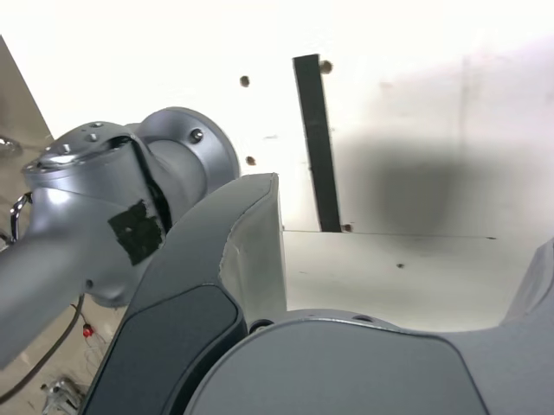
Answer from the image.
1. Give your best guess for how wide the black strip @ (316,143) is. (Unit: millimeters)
Just about 18 mm.
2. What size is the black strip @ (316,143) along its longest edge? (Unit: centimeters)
I'd guess 15 cm.
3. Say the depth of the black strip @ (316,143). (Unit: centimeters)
The black strip @ (316,143) sits about 27 cm away.
